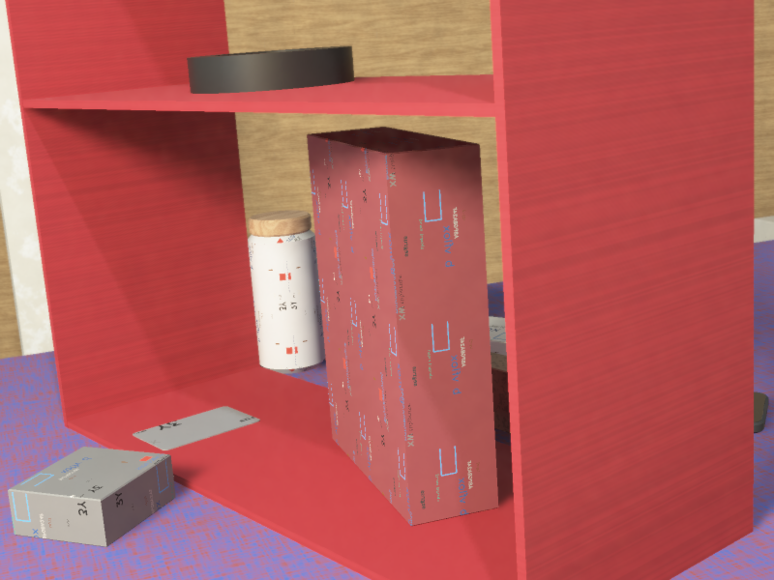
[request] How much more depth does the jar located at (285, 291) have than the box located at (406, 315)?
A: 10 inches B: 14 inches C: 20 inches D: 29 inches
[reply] B
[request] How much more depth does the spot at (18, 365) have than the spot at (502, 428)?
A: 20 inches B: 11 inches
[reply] B
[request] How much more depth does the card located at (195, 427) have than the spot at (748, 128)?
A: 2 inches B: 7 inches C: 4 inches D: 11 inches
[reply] D
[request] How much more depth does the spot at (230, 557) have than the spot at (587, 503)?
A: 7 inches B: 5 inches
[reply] B
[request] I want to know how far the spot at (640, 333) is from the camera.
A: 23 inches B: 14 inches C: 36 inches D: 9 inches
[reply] A
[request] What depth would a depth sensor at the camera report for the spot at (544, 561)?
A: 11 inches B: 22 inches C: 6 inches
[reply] B
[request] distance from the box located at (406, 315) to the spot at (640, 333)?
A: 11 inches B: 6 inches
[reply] B
